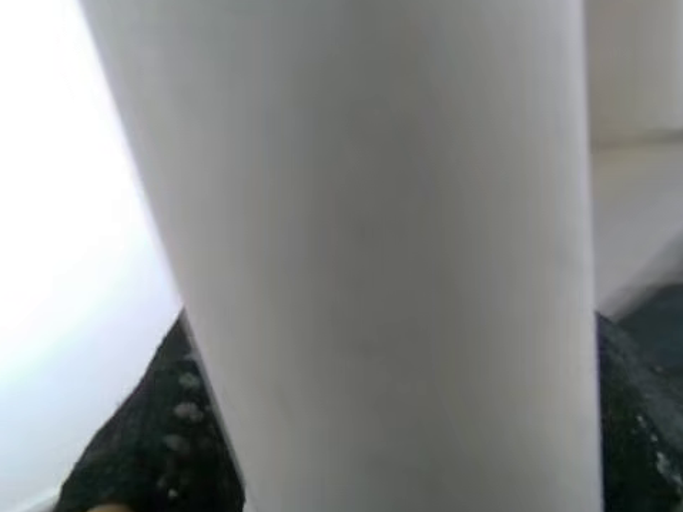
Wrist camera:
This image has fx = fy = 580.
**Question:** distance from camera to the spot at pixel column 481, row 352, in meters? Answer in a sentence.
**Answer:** The depth of the spot at pixel column 481, row 352 is 0.056 m.

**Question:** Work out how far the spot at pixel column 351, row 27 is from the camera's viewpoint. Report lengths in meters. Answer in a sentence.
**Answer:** From where the picture was taken, the spot at pixel column 351, row 27 is about 0.049 m away.

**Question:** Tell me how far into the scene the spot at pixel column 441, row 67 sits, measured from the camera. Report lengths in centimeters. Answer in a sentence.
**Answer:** Seen from the camera, the spot at pixel column 441, row 67 lies at a depth of 5.1 cm.

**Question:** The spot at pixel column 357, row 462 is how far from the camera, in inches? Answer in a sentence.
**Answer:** The estimated depth of the spot at pixel column 357, row 462 from the camera is 2.2 in.

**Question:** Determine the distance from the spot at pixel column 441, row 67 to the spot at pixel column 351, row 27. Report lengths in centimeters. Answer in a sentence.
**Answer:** The distance of the spot at pixel column 441, row 67 from the spot at pixel column 351, row 27 is about 0.9 cm.

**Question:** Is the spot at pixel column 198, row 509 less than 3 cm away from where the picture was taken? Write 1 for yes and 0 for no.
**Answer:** 0

